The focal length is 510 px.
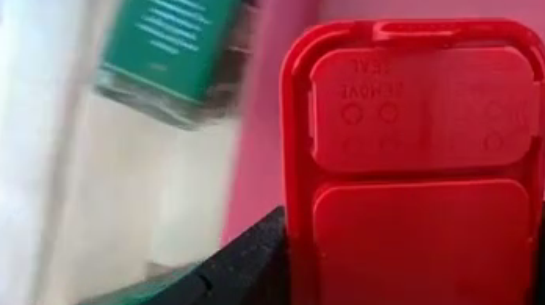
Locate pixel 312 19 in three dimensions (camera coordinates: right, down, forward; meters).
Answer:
(0.017, -0.056, 0.213)

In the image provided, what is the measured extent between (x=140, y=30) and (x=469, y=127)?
0.135m

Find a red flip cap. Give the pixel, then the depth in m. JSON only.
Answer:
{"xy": [417, 186], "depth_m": 0.084}

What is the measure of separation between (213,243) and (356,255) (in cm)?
15.3

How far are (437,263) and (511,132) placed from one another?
2.6 cm

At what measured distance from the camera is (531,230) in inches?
3.31

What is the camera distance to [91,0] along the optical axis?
0.232 meters

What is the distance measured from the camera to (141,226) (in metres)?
0.239

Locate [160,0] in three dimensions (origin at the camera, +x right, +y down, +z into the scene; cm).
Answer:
(-3.8, -5.3, 18.2)

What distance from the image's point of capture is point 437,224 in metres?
0.085

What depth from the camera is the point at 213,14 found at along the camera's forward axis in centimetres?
18.0

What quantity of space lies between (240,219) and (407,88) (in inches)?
6.18

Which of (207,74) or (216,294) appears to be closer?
(216,294)

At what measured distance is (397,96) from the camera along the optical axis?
0.269 ft

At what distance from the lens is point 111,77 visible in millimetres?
190

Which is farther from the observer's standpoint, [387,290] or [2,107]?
[2,107]

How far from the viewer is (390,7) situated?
0.207 meters

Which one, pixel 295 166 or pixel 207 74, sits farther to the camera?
pixel 207 74
